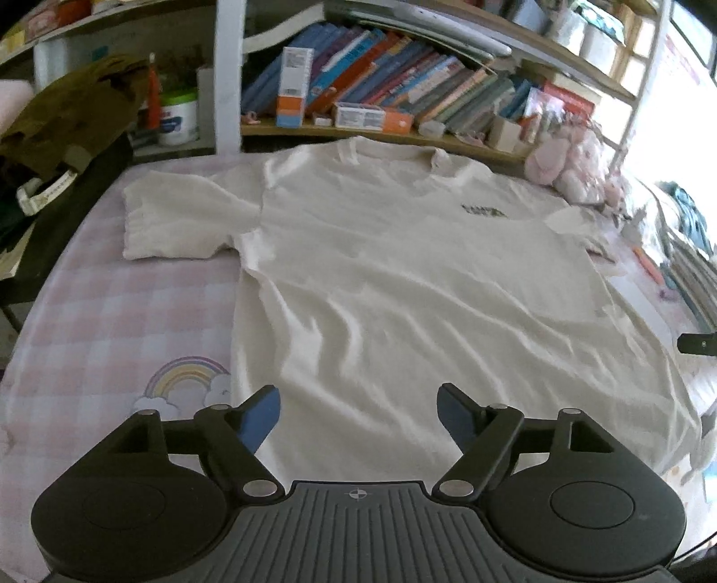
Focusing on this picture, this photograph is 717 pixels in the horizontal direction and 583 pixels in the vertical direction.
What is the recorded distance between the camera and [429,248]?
363mm

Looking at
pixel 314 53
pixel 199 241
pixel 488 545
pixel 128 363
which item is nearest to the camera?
pixel 488 545

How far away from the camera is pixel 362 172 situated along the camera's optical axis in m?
0.475

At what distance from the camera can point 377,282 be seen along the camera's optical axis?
12.19 inches

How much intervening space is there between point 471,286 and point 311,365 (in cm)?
18.7

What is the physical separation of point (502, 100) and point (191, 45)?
2.267 ft

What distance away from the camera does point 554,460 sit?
63 millimetres

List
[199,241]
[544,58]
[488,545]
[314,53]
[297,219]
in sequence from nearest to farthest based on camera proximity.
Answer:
[488,545], [199,241], [297,219], [314,53], [544,58]

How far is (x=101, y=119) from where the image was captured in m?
0.307

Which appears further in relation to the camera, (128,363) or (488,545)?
(128,363)

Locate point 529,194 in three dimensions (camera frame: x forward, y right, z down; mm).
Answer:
(576, 335, -228)

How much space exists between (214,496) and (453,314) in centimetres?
26.8

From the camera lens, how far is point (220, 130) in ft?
1.498

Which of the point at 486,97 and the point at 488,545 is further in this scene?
the point at 486,97

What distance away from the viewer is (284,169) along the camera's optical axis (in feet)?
1.460

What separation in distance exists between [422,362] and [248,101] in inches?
21.39

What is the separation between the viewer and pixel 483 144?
0.636m

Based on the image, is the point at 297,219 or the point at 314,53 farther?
the point at 314,53

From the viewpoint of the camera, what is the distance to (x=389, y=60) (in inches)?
19.71

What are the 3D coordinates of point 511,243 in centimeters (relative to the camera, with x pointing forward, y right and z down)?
(41.0, 20.1, -8.8)

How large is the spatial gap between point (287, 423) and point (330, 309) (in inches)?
4.12

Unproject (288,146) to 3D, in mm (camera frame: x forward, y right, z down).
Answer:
(556, -131, -298)

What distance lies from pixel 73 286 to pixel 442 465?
1.214 feet
